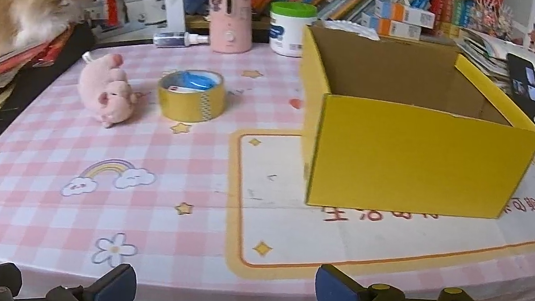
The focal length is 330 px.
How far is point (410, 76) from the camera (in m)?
0.393
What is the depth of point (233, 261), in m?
0.264
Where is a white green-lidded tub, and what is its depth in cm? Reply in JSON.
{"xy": [292, 29], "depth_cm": 55.9}
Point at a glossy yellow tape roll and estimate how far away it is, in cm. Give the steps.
Location: (191, 96)
Opposite edges: (158, 99), (226, 94)
Size in the image = √((226 - 158)² + (99 - 94)²) = 68 px
True size ≈ 8.9 cm
Distance = focal length · true size / size in the image = 330 · 8.9 / 68 = 43.2 cm
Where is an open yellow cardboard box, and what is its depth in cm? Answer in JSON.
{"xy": [409, 161], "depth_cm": 25.5}
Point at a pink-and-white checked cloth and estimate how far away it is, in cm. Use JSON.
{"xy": [156, 206], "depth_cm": 31.2}
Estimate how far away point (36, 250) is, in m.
0.270
